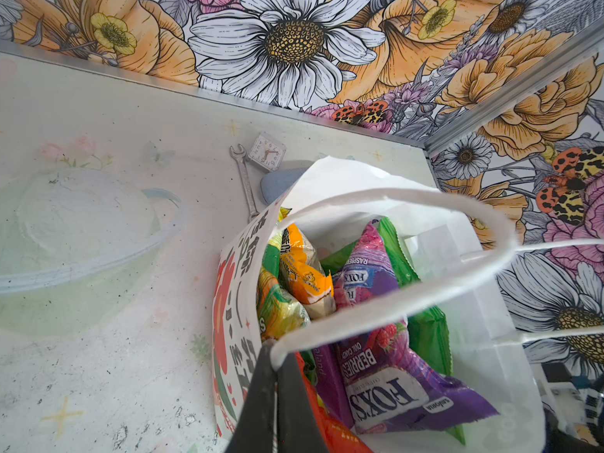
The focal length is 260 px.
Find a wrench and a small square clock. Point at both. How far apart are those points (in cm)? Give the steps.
Wrench: pixel (238, 155), depth ≈ 46.7 cm
Small square clock: pixel (267, 150), depth ≈ 47.3 cm
Gap across the image ≈ 5.2 cm
Depth gap = 47.3 − 46.7 = 0.6 cm
Total distance = √(gap across the image² + depth gap²) = √(5.2² + 0.6²) = 5.2 cm
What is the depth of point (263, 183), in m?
0.442
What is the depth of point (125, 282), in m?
0.325
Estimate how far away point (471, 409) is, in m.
0.184
